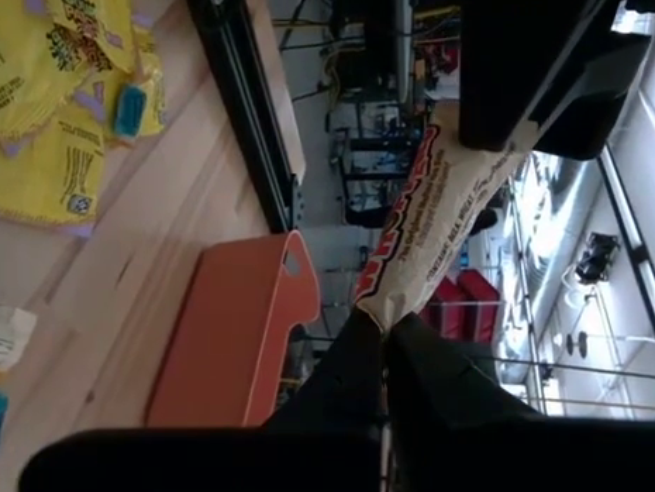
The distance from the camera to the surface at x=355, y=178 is 4904mm.
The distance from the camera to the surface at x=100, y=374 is 276mm.
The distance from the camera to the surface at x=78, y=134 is 238mm.
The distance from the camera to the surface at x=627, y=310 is 3797mm.
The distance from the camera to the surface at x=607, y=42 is 140mm.
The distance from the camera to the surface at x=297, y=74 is 3542mm.
